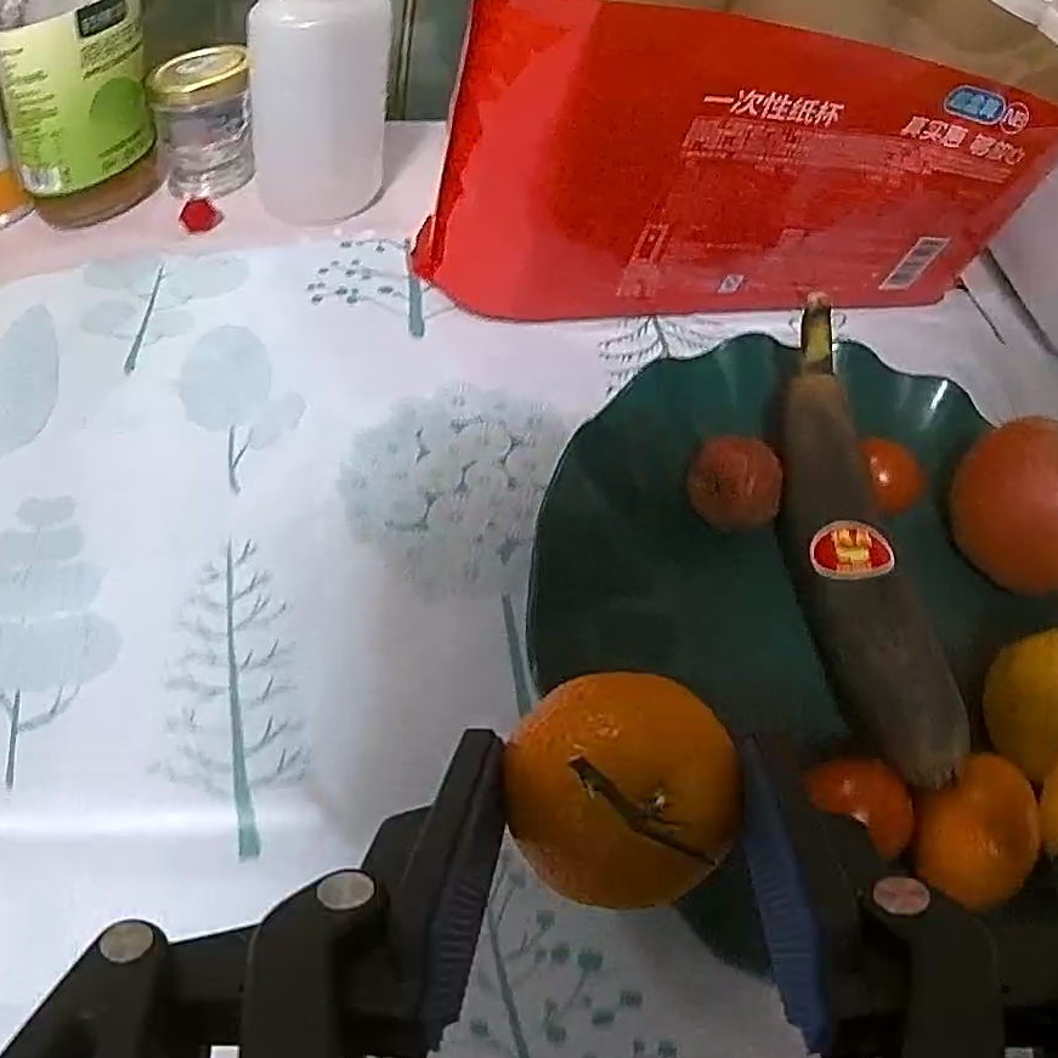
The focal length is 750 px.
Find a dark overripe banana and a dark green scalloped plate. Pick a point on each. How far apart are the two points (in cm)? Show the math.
Dark overripe banana: at (860, 593), depth ≈ 20.7 cm
Dark green scalloped plate: at (654, 581), depth ≈ 23.1 cm
Gap across the image ≈ 5.9 cm
Depth gap = 23.1 − 20.7 = 2.4 cm
Straight-line distance = √(gap across the image² + depth gap²) = √(5.9² + 2.4²) = 6.4 cm
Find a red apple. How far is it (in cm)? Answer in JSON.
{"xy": [1036, 502], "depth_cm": 22.9}
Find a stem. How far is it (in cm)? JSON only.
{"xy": [623, 805], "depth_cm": 10.4}
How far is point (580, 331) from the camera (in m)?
0.293
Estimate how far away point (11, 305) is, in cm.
24.1
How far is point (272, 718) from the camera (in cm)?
19.0
